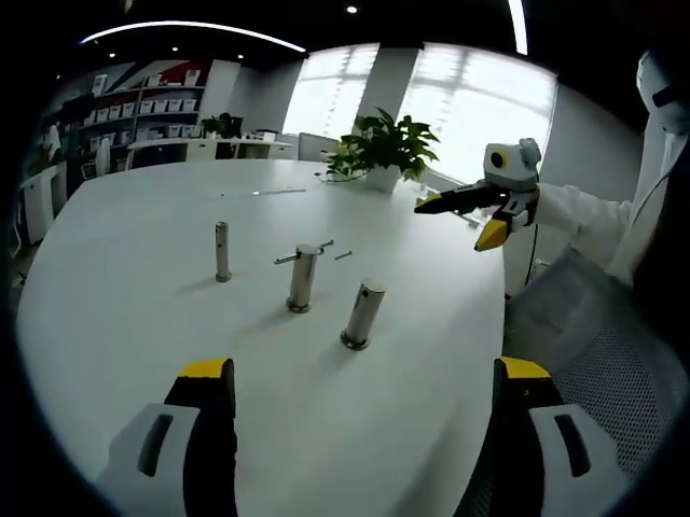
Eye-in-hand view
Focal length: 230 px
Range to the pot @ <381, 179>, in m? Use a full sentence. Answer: Looking through the camera, the pot @ <381, 179> is about 0.894 meters away.
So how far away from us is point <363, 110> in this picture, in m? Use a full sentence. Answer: The depth of point <363, 110> is 2.599 meters.
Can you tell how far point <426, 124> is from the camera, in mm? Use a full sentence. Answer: Point <426, 124> sits 769 millimeters from the camera.
